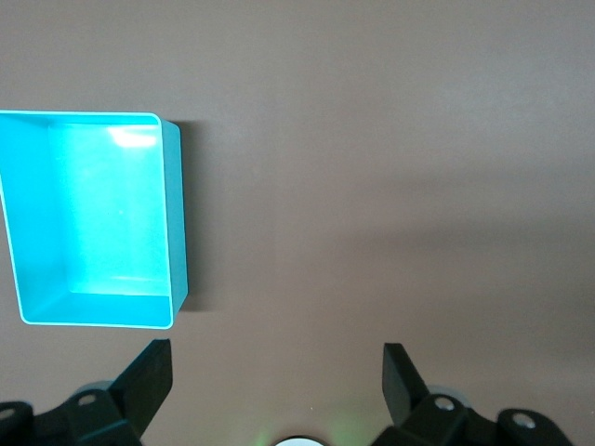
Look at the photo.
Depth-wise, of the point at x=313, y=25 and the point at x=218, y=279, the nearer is the point at x=313, y=25.
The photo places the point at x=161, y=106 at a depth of 58.2 cm.
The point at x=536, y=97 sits 56.7 cm from the camera.
